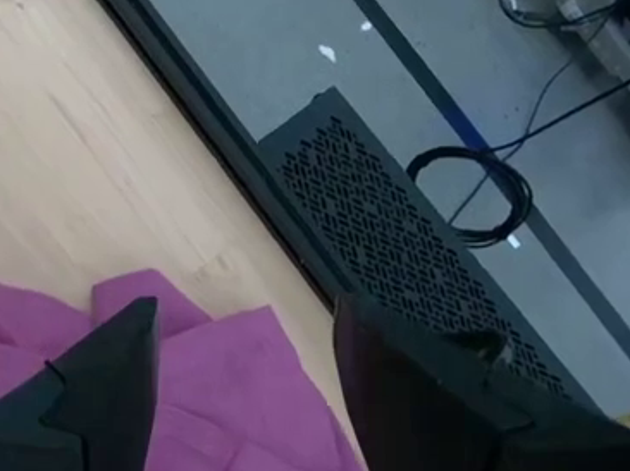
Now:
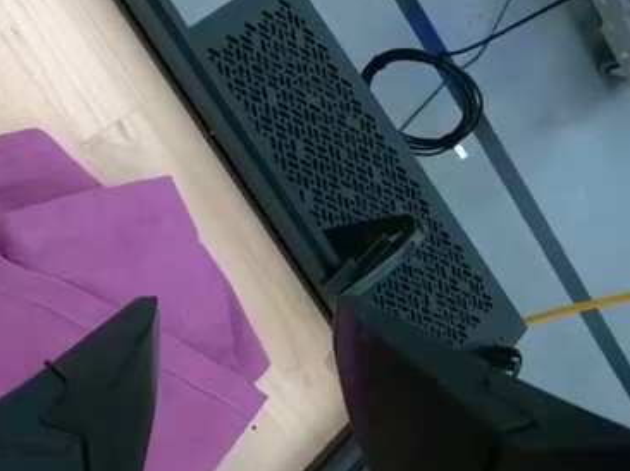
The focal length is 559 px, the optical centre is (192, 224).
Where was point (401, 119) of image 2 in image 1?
[449, 212]
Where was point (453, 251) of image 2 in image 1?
[525, 350]
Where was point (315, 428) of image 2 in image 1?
out of view
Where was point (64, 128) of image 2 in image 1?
[173, 265]
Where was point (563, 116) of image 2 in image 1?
[615, 200]
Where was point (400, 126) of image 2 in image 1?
[448, 219]
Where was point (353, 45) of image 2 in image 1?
[396, 148]
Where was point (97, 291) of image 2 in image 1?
[216, 419]
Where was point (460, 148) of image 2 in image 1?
[513, 238]
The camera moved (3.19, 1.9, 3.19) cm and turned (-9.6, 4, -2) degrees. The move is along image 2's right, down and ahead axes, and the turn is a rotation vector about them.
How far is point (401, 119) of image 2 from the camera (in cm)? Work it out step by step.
Match in image 1: (449, 212)
Lens distortion: small
Corrected for the turn = (449, 212) rotated by (9.6, -4, 2) degrees = (409, 127)
Parallax in x = 409 − 401 = 8 px, too small to triangulate
Depth by eye ≈ 142.4 cm
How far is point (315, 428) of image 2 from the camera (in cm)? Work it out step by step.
Match in image 1: out of view, so can't triangulate
Depth by eye ≈ 32.1 cm
